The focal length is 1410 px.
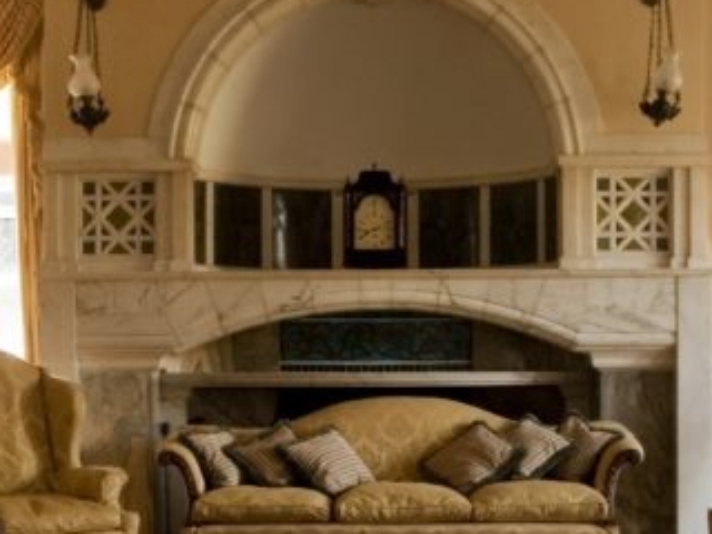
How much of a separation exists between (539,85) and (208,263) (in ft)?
6.71

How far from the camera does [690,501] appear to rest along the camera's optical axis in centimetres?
739

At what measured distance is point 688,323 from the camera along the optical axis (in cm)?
749

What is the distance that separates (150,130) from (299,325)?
1.36 metres

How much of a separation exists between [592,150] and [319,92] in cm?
164

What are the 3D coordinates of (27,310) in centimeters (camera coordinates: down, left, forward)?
(26, 194, 829)

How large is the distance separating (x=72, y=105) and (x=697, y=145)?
3305 mm

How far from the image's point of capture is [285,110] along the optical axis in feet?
26.9

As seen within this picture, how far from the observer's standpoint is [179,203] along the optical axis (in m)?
7.55

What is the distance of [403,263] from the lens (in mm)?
8059

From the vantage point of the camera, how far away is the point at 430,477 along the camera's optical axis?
7.09 m

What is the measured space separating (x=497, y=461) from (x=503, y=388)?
1023mm

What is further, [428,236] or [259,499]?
[428,236]

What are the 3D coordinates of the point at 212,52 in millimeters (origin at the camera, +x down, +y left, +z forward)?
(-1142, 767, 7588)

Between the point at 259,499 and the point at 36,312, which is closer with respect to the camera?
the point at 259,499

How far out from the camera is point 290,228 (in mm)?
8206

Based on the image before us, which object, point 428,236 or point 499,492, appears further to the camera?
point 428,236

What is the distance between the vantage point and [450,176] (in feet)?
27.0

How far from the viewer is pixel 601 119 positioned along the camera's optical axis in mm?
7613

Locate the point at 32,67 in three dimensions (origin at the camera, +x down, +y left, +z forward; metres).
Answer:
(-1.16, 1.89, 8.27)

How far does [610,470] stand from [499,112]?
234 centimetres
